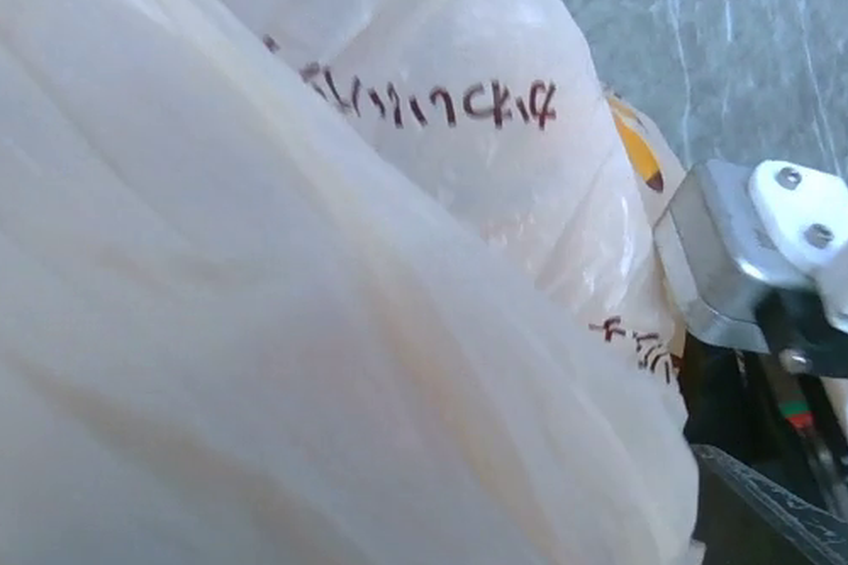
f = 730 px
Prompt: Which way is the plastic bag near (438, 48), left or right of the gripper jaws? Reply in plain English.
Response: Left, as far as I can tell.

Prompt: From the fingertips, how far forward (along the gripper axis) is the plastic bag near (438, 48)? Reply in plain English.
Response: 12.1 cm ahead.

